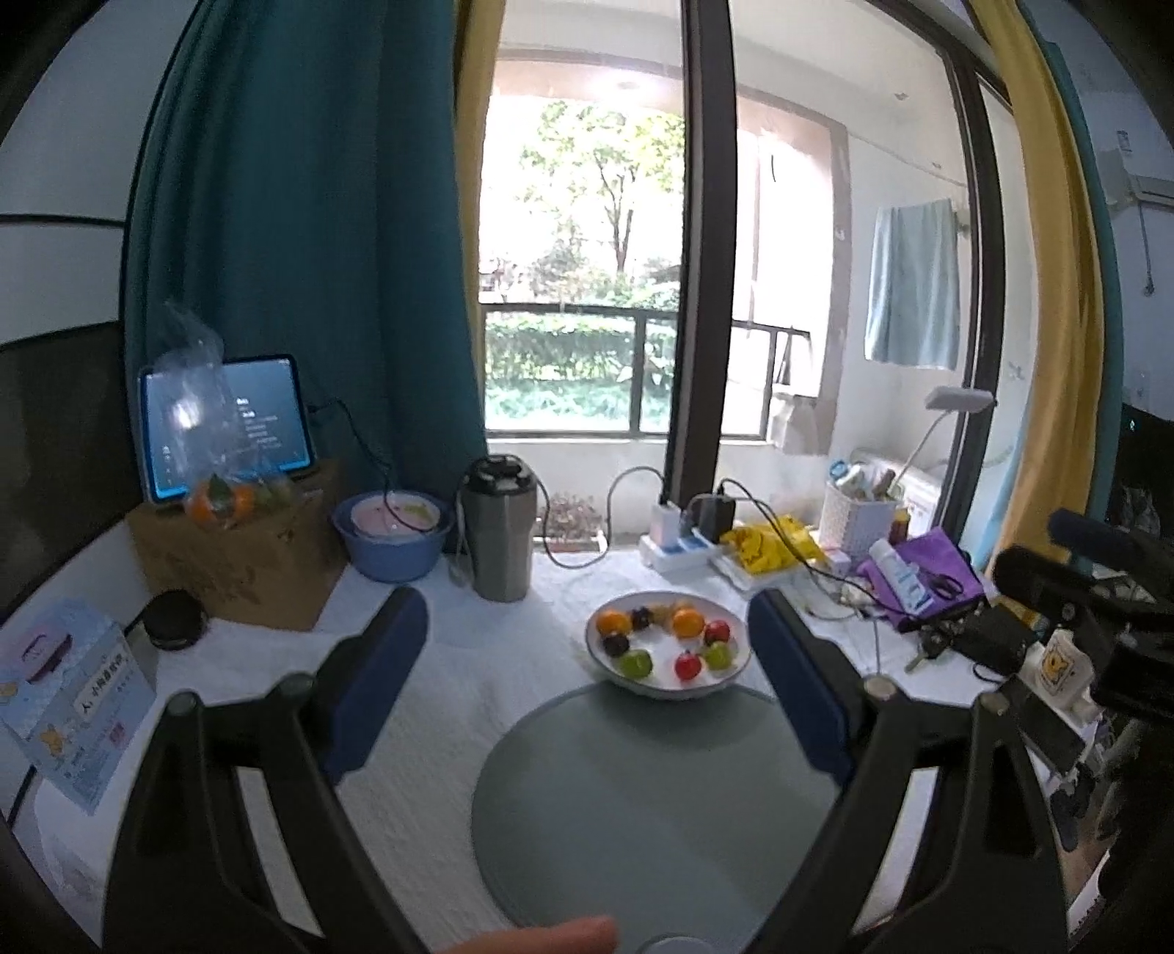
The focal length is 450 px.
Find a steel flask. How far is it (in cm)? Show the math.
Pixel: (500, 540)
Edges: (498, 455), (498, 601)
Apparent size = 601 - 455 = 146 px
Physical size: about 17.9 cm
Distance from the camera = focal length * physical size / apparent size = 450 * 17.9 / 146 = 55.2 cm
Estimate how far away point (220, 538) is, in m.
0.360
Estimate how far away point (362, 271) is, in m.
0.506
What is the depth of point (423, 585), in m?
0.552
